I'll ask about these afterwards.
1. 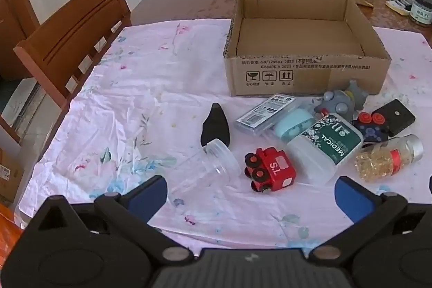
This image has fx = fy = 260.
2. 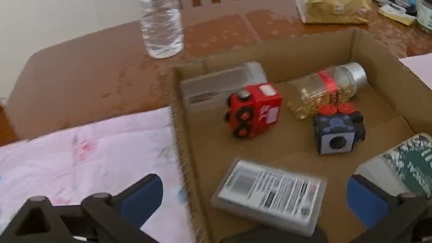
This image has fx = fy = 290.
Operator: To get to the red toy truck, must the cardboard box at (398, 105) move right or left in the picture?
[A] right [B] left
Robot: [B] left
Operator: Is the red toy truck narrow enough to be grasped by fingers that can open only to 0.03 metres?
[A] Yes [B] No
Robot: [B] No
